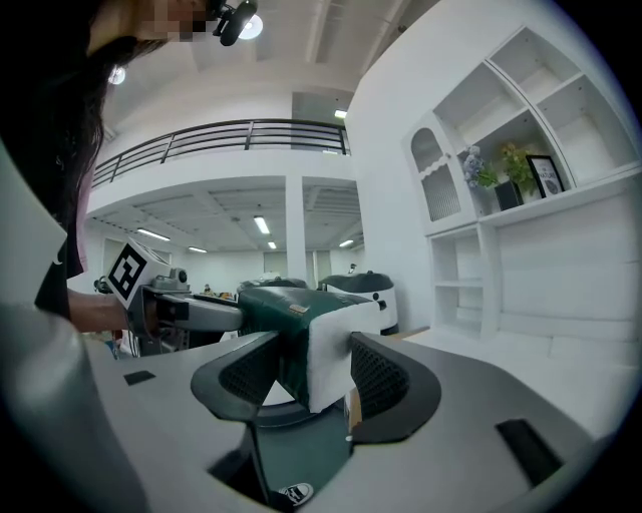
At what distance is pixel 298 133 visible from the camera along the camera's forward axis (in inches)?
85.84

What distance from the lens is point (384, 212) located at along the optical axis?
1.467 m

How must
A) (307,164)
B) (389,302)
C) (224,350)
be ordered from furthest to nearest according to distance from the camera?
(307,164) → (389,302) → (224,350)

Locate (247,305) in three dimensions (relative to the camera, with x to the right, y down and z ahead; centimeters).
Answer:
(-7.1, 4.7, 13.8)

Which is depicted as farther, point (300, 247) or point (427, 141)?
point (300, 247)

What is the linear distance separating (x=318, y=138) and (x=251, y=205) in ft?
6.192

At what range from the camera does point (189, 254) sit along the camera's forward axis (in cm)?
456.8

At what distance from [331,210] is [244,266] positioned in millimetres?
3546

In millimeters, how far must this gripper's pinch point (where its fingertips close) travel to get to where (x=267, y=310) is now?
41

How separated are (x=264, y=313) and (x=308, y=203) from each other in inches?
118.43

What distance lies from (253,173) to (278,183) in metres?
0.372

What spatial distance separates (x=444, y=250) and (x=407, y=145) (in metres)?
0.679

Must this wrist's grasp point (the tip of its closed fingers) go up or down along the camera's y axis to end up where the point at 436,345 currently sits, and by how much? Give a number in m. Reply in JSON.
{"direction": "down", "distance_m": 0.336}

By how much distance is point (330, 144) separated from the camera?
2.275 m

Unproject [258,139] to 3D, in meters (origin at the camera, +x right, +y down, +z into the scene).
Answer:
(-1.005, -1.938, 2.029)

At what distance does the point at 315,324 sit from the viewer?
0.322ft

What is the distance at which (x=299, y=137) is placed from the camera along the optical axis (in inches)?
85.24

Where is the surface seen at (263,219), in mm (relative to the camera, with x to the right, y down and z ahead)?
(-1226, -818, 3152)

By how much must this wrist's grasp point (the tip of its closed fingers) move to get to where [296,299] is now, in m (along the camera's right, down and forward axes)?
(-0.012, -0.019, 0.013)

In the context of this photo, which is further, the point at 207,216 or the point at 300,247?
the point at 207,216

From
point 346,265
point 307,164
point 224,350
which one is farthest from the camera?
point 346,265

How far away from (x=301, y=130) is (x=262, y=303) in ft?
9.979

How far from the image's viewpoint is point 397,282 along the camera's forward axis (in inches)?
51.72

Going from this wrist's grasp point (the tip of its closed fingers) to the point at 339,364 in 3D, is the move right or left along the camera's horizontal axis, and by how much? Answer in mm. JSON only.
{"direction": "right", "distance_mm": 23}

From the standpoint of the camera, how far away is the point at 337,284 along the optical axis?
1.138 meters

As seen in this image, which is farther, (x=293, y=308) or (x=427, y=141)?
(x=427, y=141)

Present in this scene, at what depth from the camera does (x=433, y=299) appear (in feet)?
2.225
